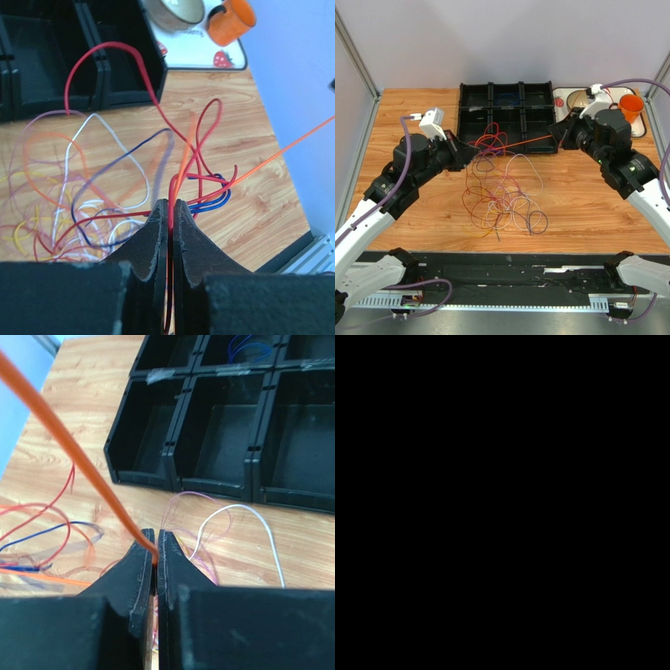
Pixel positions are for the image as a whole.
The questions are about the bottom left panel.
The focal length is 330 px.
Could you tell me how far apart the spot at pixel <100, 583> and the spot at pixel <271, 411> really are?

Approximately 0.392 m

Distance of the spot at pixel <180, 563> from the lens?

Approximately 0.099 m

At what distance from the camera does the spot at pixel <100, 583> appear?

Approximately 0.085 m

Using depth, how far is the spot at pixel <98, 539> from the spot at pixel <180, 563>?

Approximately 0.495 m

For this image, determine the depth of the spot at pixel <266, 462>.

Approximately 0.427 m

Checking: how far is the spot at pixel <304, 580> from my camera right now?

Approximately 0.410 m

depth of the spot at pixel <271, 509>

Approximately 0.457 m

